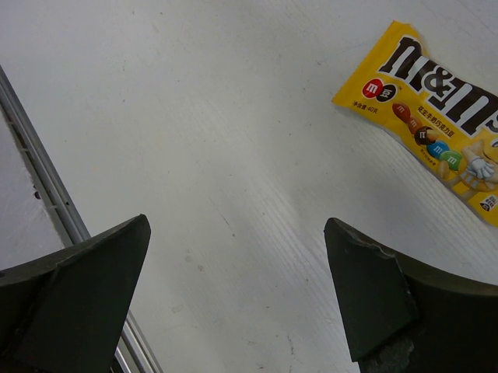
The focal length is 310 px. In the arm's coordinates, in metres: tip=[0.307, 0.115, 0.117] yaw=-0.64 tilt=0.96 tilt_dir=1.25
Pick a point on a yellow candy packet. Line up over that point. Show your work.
Yellow candy packet: pixel (443, 116)
Spot straight below the gripper: (293, 213)
Gap right in the image ~ 0.099 m
Gap up in the image ~ 0.063 m
Image right, in the arm's axes = (cos(yaw), sin(yaw)) = (cos(-0.64), sin(-0.64)) = (0.802, -0.597)
Image up, in the arm's axes = (-sin(yaw), cos(yaw)) = (0.597, 0.802)
Move = gap right * image right + gap up * image up = 0.099 * (0.802, -0.597) + 0.063 * (0.597, 0.802) = (0.117, -0.009) m
New position = tip + move = (0.307, 0.115) + (0.117, -0.009) = (0.424, 0.106) m
Length of the move = sqrt(0.117**2 + (-0.009)**2) = 0.117 m
Lined up before the move (within 0.02 m)? 0.117 >= 0.02, so no
